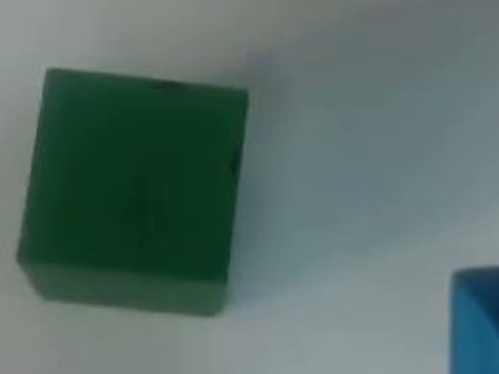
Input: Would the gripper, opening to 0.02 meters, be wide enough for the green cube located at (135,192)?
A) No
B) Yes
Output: A)
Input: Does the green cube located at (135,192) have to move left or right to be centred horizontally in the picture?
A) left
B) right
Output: B)
